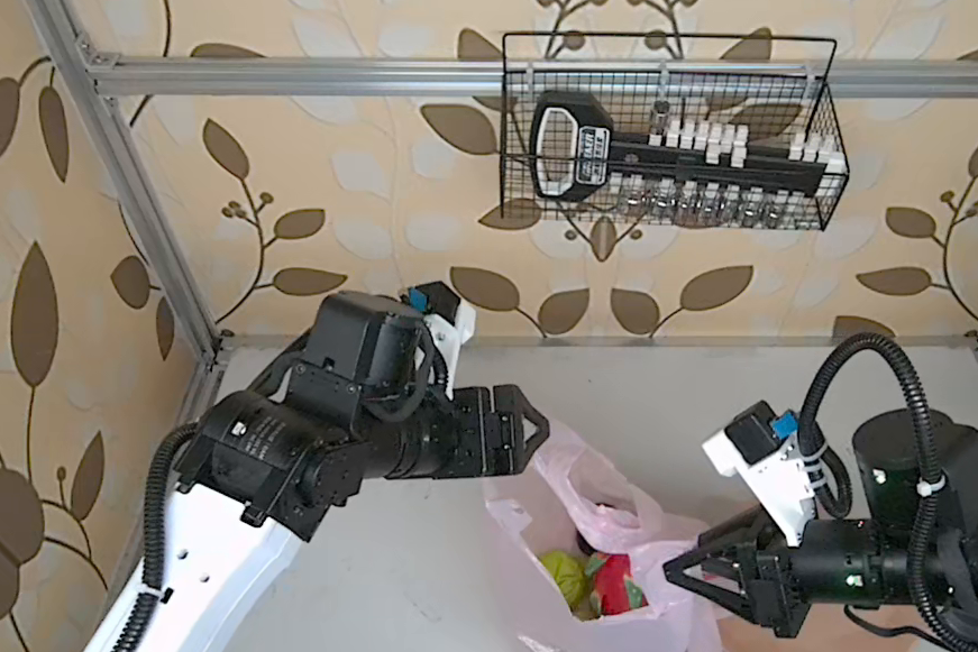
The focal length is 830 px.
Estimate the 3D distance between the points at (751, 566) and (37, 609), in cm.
76.5
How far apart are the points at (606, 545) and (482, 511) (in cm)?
10.9
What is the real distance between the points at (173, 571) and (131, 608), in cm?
2.6
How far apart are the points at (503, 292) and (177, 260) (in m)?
0.45
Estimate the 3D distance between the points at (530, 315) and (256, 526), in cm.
83.3
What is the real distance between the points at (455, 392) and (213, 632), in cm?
24.0
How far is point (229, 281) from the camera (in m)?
1.17
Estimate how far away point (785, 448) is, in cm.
54.6
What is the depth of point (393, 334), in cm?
51.0
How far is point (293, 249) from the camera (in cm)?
114.0
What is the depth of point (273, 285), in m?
1.19
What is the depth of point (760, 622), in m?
0.56
